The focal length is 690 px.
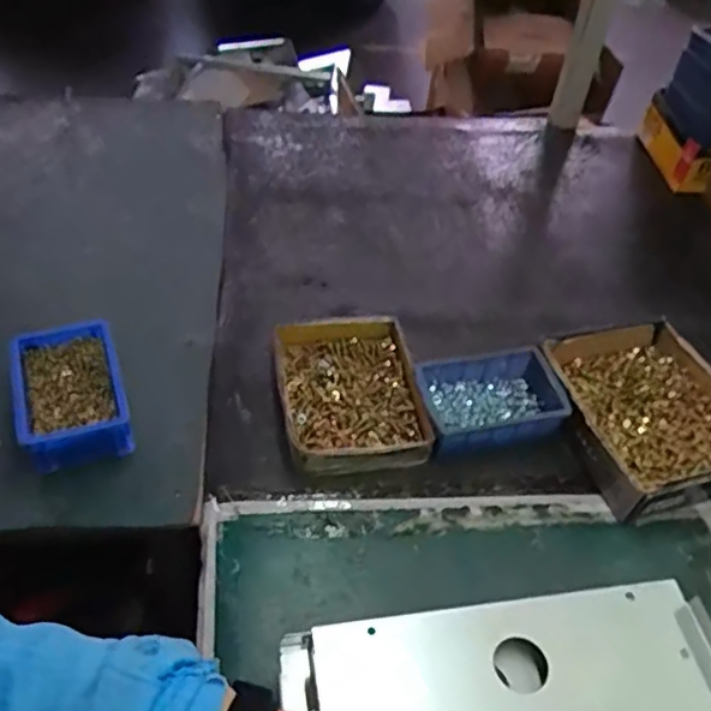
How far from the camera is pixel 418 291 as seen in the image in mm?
874

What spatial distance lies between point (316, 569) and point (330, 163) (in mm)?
691

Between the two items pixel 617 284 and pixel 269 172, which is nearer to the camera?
pixel 617 284

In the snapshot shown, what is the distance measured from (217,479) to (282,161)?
0.62 metres

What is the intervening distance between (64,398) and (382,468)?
31.6cm

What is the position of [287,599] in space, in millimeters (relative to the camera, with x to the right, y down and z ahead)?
(-59, 211, 585)

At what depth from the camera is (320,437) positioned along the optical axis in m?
0.69

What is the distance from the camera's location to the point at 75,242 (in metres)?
1.00

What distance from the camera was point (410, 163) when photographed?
112.7 cm

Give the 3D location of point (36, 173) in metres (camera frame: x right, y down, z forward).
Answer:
(-0.450, -0.256, 0.992)

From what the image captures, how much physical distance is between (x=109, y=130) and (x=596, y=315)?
2.381 feet

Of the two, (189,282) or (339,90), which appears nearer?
(189,282)

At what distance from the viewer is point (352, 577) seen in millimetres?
606

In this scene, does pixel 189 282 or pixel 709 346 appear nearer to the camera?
pixel 709 346

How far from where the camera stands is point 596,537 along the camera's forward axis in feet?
2.14

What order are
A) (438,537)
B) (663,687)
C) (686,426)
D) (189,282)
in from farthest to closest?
(189,282) > (686,426) > (438,537) > (663,687)

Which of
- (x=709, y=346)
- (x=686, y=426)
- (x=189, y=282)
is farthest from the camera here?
(x=189, y=282)

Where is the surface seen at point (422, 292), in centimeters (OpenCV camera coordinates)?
(8.3, -7.8, 87.7)

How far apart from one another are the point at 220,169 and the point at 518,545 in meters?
0.73

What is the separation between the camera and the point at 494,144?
3.859ft

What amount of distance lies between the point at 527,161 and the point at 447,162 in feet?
0.45

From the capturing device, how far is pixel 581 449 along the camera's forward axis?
0.69 metres

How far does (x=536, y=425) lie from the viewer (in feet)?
2.29
